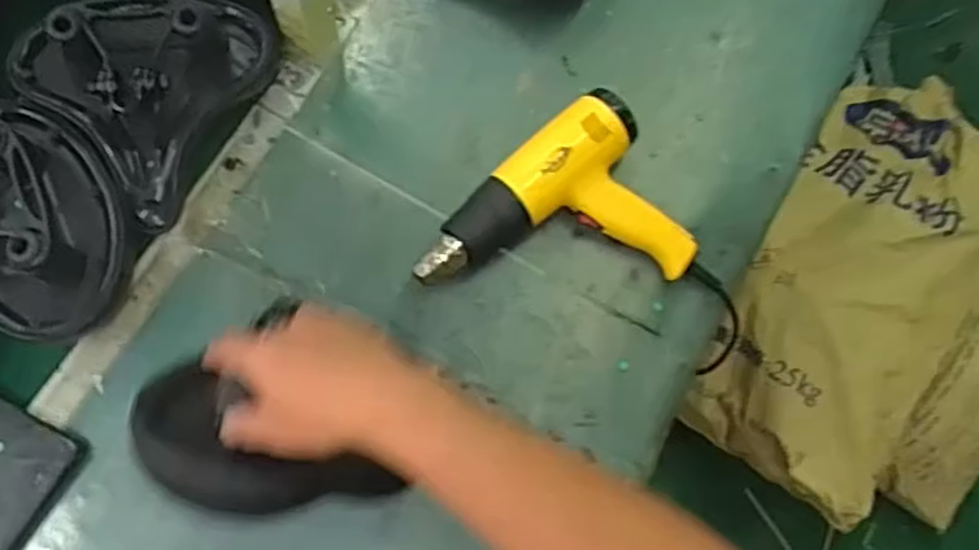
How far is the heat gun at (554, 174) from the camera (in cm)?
80.9
